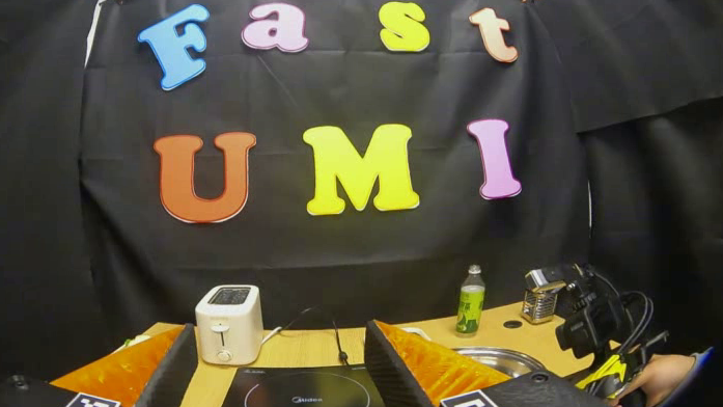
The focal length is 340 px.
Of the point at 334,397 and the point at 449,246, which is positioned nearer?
the point at 334,397

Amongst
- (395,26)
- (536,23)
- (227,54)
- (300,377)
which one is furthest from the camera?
(536,23)

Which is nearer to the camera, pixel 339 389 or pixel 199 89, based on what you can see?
pixel 339 389

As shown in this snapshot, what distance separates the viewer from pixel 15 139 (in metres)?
0.506

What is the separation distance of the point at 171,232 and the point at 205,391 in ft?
1.903

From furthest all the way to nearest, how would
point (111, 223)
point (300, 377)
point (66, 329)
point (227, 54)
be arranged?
1. point (227, 54)
2. point (111, 223)
3. point (66, 329)
4. point (300, 377)

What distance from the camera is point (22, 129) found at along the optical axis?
528 mm

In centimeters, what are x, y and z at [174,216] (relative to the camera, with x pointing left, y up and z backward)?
(55.7, -5.1, -88.4)

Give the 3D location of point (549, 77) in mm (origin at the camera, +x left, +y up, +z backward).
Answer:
(-866, 590, -1195)

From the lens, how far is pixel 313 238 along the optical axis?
3.186 feet

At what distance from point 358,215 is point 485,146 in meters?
0.524

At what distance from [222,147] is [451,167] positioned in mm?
733

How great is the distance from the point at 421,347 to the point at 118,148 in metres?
1.088

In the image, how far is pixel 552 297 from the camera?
0.785 meters

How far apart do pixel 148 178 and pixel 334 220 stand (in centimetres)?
59.9

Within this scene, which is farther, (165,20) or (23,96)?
(165,20)

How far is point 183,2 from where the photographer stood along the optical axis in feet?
2.932

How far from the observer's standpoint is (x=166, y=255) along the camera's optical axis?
34.31 inches

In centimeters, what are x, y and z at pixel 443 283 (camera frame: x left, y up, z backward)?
(-27.4, -29.2, -102.6)

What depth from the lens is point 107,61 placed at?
0.807m

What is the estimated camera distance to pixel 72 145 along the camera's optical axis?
72.4cm

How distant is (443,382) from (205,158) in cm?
98.2

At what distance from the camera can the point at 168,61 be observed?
880 millimetres
